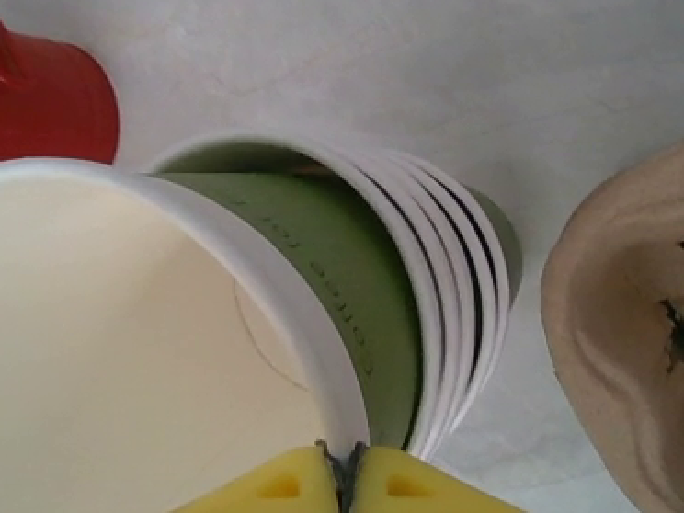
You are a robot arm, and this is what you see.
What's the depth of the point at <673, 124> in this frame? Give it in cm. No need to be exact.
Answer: 27
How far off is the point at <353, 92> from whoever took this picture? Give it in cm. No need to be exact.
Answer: 32
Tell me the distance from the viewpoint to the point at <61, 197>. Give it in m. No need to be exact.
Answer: 0.12
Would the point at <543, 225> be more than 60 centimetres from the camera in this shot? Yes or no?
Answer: No
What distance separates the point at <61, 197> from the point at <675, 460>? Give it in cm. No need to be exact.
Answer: 17
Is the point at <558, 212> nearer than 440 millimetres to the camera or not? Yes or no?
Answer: Yes
